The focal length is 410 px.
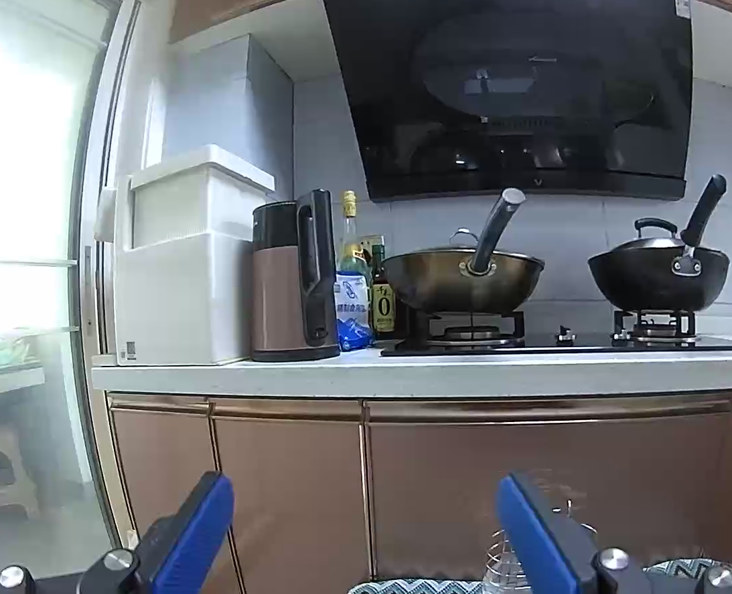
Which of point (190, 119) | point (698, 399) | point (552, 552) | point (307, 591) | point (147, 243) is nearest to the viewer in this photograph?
point (552, 552)

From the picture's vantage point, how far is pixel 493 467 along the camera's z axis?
0.509 m

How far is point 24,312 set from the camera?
710 mm

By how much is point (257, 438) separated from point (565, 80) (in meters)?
0.925

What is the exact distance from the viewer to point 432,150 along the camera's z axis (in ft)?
3.313

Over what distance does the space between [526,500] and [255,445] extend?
0.580 metres

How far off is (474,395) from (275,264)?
1.194 feet

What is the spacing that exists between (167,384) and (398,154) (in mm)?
770

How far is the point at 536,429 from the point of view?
0.496 meters

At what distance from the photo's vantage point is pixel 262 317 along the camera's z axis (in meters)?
0.655

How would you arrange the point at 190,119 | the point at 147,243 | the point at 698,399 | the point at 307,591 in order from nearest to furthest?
the point at 698,399, the point at 307,591, the point at 147,243, the point at 190,119

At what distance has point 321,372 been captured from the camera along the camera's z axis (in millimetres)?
566

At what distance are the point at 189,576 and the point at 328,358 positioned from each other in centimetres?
58.1

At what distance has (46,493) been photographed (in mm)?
694

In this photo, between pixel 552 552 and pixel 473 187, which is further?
pixel 473 187

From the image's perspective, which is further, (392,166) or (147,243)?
(392,166)

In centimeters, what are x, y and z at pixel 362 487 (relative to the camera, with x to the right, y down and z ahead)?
(-0.5, 27.8, 55.5)

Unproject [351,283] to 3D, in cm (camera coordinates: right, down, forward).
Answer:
(-2.9, -2.7, 84.2)

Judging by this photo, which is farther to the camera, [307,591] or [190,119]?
[190,119]

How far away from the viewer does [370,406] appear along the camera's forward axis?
556 millimetres

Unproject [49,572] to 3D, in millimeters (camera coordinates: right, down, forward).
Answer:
(-801, 637, 615)

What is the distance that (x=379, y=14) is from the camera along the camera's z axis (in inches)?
30.86

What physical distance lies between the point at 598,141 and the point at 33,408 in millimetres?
1530
